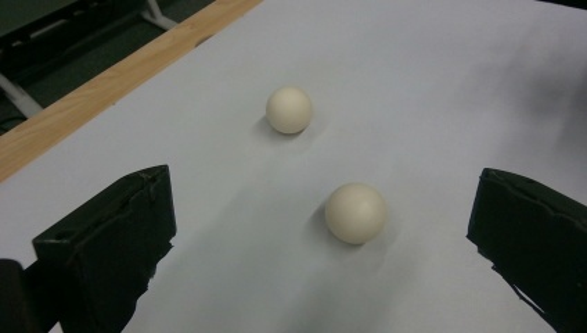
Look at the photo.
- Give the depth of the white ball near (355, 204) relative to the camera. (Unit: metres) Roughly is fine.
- approx. 0.19 metres
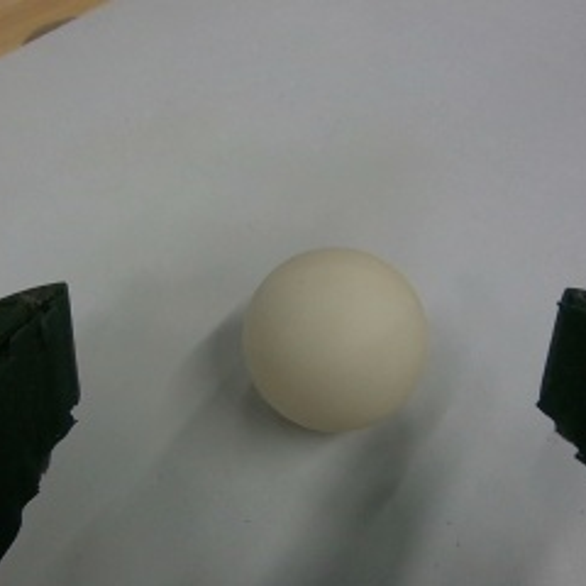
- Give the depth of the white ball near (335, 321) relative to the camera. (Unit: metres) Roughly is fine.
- approx. 0.10 metres
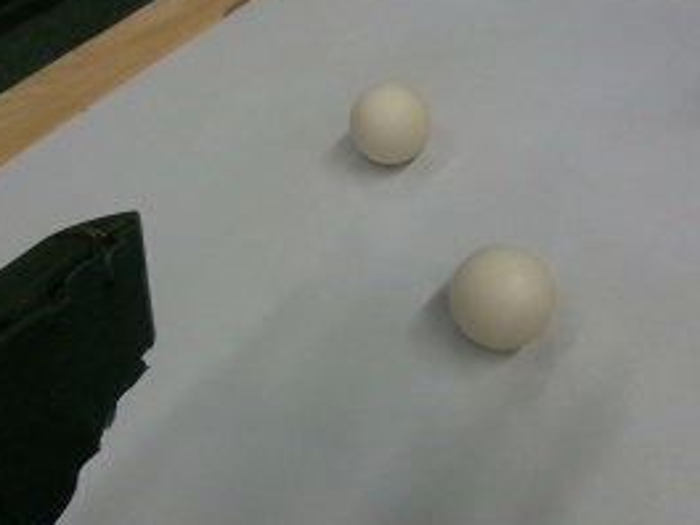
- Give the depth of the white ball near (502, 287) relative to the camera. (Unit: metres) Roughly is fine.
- approx. 0.21 metres
